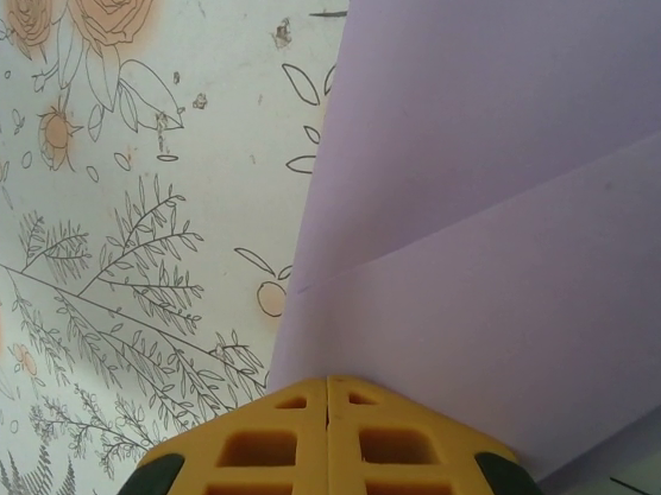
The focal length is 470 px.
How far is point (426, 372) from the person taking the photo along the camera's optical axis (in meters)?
0.080

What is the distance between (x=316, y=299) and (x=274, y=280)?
1.2 centimetres

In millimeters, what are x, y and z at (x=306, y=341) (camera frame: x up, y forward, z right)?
(-19, 96, -5)

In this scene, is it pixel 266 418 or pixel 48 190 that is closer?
pixel 266 418

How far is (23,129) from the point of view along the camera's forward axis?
149mm

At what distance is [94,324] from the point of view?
5.86 inches

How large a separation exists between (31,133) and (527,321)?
0.153 metres

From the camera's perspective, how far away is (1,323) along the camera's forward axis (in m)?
0.195

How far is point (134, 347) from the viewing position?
137 mm

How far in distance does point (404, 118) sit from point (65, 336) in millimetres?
146

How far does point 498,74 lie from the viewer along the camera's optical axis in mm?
64

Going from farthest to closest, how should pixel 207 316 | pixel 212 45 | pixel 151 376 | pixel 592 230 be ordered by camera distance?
pixel 151 376 → pixel 207 316 → pixel 212 45 → pixel 592 230

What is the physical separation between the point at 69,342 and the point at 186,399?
0.062 meters

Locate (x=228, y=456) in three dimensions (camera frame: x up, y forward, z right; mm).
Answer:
(-31, 69, -15)

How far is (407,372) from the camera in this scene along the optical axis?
8.2 centimetres

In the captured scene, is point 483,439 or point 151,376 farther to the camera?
point 151,376

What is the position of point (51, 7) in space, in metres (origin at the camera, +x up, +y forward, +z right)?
(0.066, 0.124, -0.077)

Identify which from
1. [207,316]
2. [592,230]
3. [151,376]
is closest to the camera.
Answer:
[592,230]

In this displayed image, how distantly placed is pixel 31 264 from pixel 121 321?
5.6 centimetres

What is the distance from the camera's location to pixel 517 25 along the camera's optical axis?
6.1 cm

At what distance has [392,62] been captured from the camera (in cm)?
7.2

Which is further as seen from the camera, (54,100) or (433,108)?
(54,100)

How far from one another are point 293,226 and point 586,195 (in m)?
0.052
